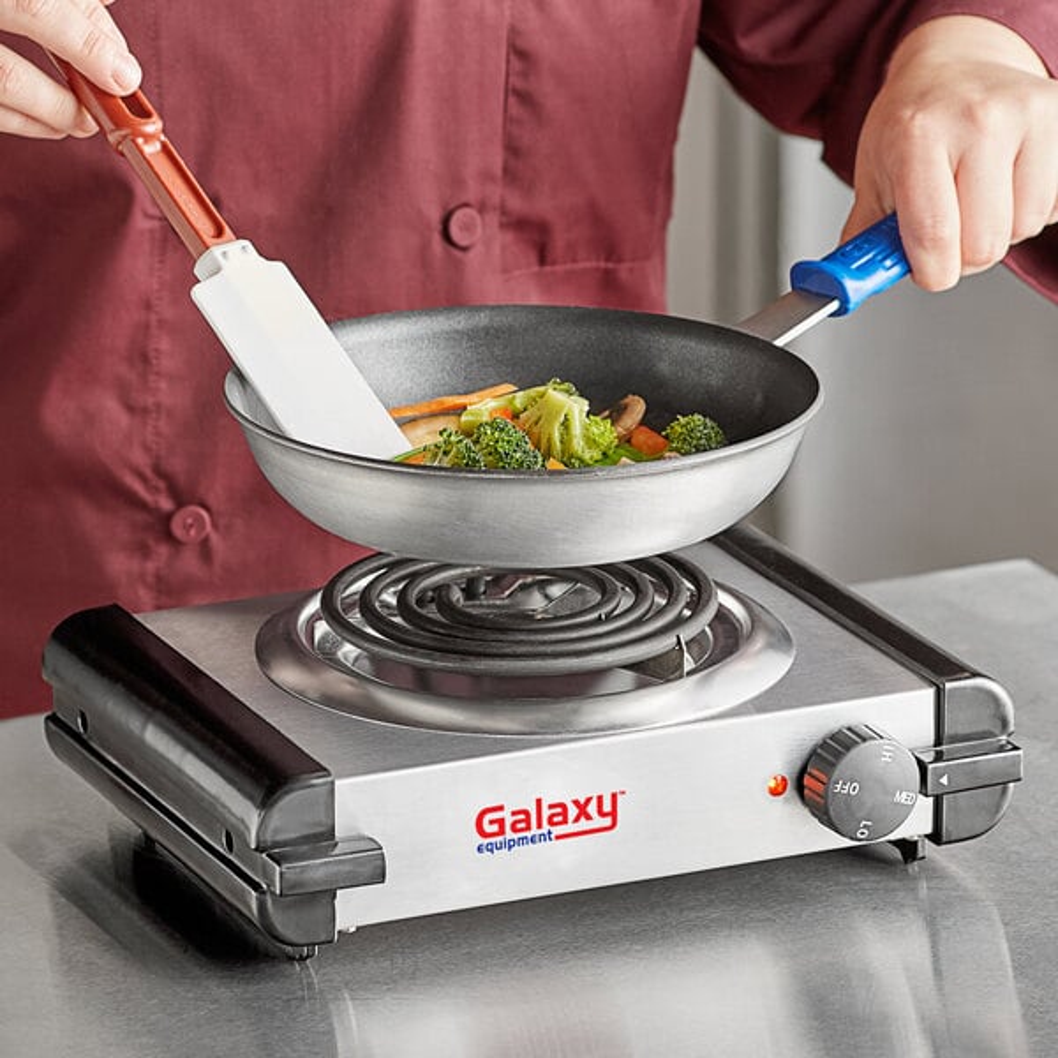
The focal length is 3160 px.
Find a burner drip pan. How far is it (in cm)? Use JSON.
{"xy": [526, 649], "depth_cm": 107.6}
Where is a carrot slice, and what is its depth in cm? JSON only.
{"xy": [450, 401], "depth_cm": 117.2}
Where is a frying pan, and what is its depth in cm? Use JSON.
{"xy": [600, 371], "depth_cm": 119.4}
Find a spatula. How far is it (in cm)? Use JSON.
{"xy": [249, 293], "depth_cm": 112.6}
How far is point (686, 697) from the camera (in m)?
1.06
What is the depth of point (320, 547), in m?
1.48
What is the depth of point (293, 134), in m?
1.41
